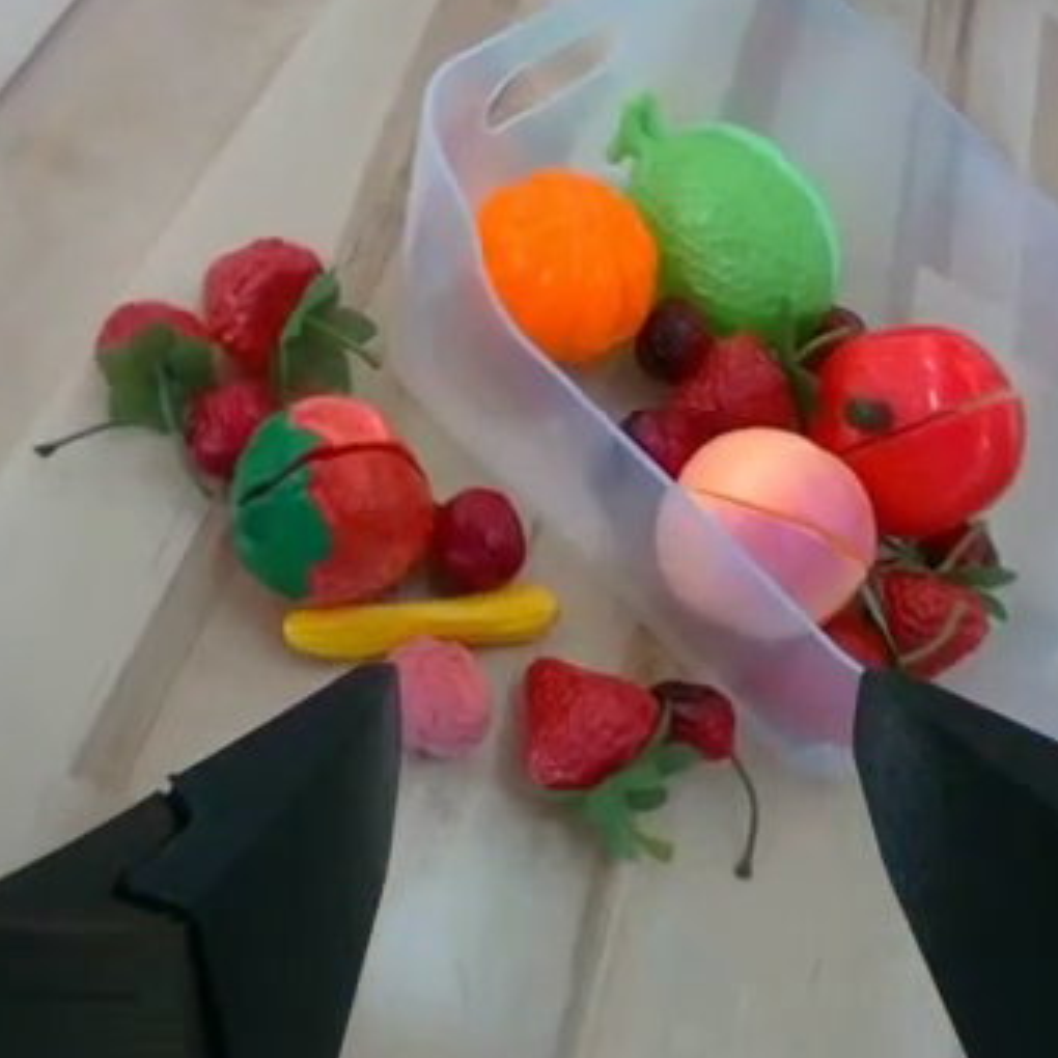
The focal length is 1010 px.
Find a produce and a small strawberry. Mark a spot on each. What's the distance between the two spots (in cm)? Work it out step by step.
Produce: pixel (571, 247), depth ≈ 25.8 cm
Small strawberry: pixel (231, 409), depth ≈ 23.2 cm
Offset across the image ≈ 9.1 cm
Depth offset = 25.8 - 23.2 = 2.6 cm
Straight-line distance = sqrt(offset across the image^2 + depth offset^2) = sqrt(9.1^2 + 2.6^2) = 9.5 cm
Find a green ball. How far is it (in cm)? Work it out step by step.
Location: (735, 213)
Opposite edges: (674, 295), (767, 140)
Span in pixels = sqrt((767 - 674)^2 + (295 - 140)^2) = 181 px
True span ≈ 5.3 cm
Depth = focal length * true span / span in pixels = 1010 * 5.3 / 181 = 29.6 cm
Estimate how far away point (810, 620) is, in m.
0.221
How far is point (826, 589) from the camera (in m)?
0.240
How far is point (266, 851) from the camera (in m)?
0.067
